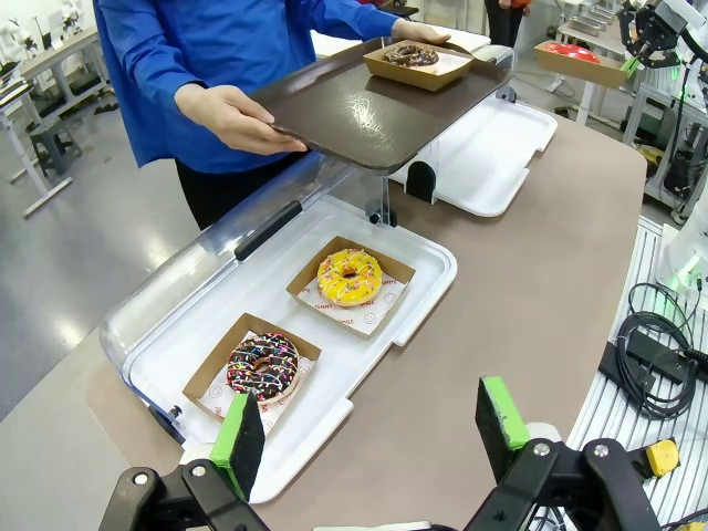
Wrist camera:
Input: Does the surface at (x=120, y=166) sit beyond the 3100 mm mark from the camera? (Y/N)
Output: N.
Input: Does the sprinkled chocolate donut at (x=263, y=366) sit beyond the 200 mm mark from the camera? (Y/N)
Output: Y.
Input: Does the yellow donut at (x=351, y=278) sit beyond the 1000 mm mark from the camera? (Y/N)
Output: N.
